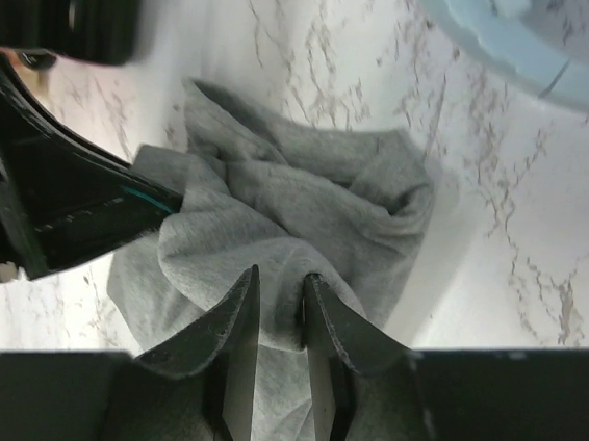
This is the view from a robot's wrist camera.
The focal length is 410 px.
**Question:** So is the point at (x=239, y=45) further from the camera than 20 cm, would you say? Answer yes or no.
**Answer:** yes

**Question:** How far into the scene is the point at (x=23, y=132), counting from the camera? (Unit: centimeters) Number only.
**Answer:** 17.3

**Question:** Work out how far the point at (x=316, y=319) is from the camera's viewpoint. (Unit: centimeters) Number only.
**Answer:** 10.7

